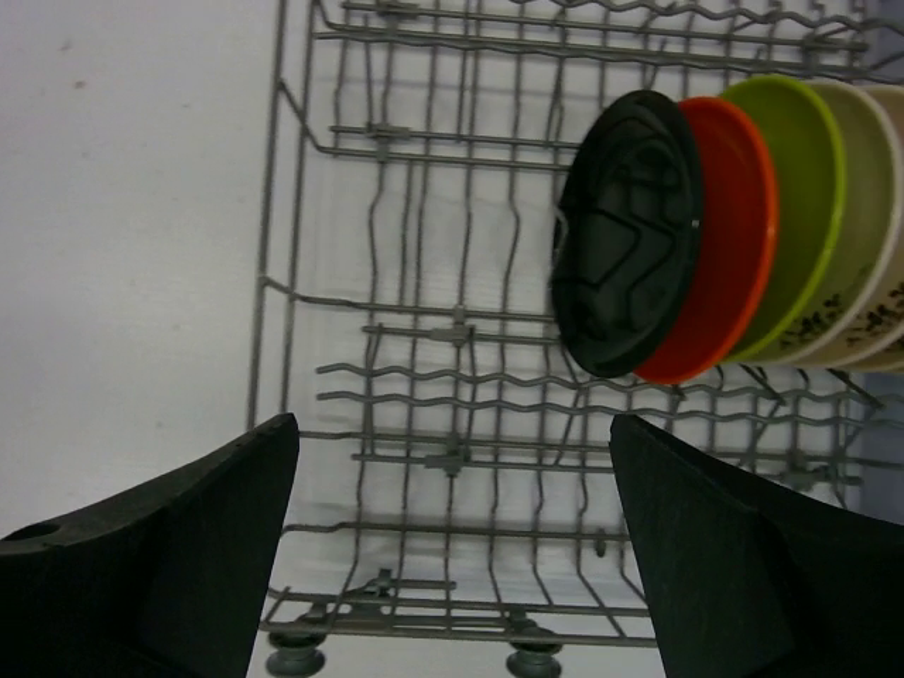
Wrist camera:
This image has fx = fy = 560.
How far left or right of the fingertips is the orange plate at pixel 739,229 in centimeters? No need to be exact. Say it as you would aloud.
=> right: thirteen centimetres
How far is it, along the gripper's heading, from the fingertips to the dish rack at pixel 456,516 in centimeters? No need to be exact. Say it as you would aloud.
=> seven centimetres
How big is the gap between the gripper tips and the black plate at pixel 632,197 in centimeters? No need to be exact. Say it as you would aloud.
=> nineteen centimetres
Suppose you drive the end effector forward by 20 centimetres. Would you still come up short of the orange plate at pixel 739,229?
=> no
